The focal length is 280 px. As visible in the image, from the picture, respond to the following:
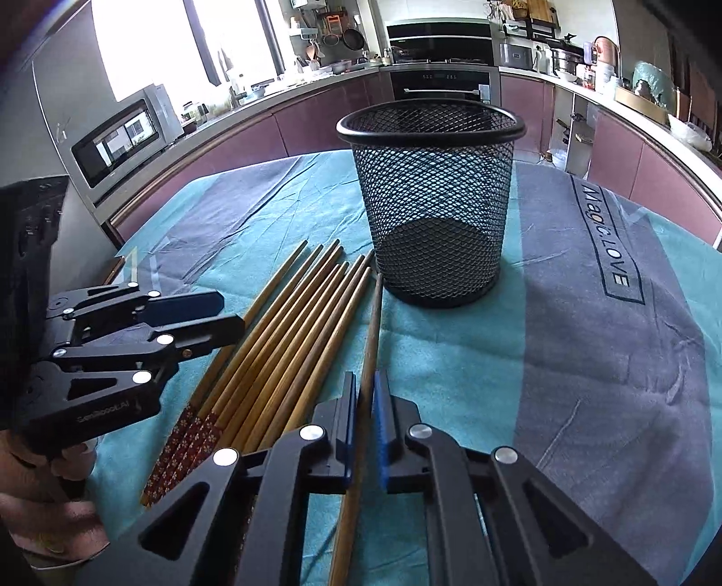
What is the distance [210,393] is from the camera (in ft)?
0.458

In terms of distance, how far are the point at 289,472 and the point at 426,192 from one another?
0.355 feet

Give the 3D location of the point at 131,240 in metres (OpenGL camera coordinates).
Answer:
(-0.402, 0.123, -0.342)

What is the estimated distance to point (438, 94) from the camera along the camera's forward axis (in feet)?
5.134

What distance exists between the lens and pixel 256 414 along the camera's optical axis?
12.7 centimetres

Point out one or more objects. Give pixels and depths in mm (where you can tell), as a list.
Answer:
- bench (451, 352): 135 mm
- black mesh cup (430, 203)

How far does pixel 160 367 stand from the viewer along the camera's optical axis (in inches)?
3.76

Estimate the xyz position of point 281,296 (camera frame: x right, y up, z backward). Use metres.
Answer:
(-0.053, 0.010, -0.175)

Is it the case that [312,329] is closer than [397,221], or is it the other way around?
[397,221]

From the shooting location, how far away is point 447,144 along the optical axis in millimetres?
79

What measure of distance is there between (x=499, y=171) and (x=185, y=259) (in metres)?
0.288

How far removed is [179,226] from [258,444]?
333 millimetres

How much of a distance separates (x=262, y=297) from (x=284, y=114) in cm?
107.7

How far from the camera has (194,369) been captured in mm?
157

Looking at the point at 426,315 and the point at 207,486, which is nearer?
the point at 207,486

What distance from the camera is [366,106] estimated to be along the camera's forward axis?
1.558 m

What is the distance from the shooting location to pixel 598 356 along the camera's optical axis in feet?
0.364

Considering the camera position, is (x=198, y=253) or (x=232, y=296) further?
(x=198, y=253)
